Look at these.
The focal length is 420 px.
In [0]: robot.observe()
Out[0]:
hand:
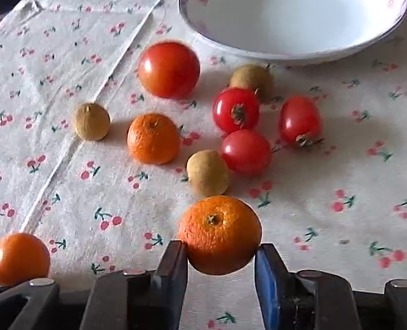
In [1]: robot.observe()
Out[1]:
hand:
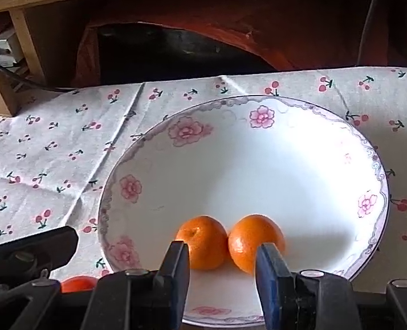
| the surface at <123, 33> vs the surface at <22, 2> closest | the surface at <22, 2> |
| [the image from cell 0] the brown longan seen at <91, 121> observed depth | 27.7 cm |
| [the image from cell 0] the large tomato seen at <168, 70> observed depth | 27.7 cm |
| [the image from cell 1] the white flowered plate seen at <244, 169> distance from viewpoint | 31.1 cm |
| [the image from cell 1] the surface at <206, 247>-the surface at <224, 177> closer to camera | the surface at <206, 247> |
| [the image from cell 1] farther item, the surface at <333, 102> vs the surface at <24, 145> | the surface at <24, 145> |
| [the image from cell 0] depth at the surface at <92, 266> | 23.4 cm |
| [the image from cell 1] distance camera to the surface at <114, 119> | 39.5 cm |
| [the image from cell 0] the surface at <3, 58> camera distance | 37.6 cm |
